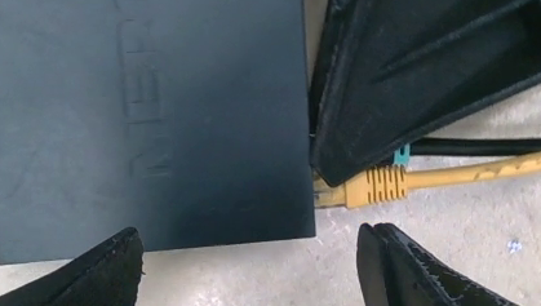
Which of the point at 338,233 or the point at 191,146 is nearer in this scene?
the point at 191,146

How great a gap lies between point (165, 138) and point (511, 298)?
0.159m

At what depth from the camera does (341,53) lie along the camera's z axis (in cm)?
15.5

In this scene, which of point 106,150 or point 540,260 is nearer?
point 106,150

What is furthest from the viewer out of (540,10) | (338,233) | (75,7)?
(338,233)

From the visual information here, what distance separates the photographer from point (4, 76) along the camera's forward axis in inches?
6.42

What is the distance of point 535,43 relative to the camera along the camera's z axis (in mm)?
150

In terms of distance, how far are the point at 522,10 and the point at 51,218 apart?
148 mm

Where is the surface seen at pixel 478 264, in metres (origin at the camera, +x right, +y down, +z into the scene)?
(0.085, 0.045, 0.224)

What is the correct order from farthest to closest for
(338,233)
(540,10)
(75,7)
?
(338,233) → (75,7) → (540,10)

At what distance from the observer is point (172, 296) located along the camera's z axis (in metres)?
0.207

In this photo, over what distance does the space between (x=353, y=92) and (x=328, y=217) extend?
0.066 m

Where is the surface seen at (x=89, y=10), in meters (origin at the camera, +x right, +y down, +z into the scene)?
(-0.053, -0.042, 0.164)

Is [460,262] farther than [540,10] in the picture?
Yes

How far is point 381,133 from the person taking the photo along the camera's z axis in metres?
0.167

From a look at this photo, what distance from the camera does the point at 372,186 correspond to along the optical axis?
18.5 cm

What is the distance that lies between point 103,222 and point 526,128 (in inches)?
6.44

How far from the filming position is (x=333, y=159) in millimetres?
171

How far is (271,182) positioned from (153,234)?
0.041 meters

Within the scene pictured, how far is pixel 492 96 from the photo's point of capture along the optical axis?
0.155 metres

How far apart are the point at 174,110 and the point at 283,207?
0.046 metres

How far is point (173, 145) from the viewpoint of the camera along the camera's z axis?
0.566 feet

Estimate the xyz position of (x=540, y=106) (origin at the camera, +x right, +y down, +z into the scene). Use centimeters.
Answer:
(10.8, -1.9, 21.8)
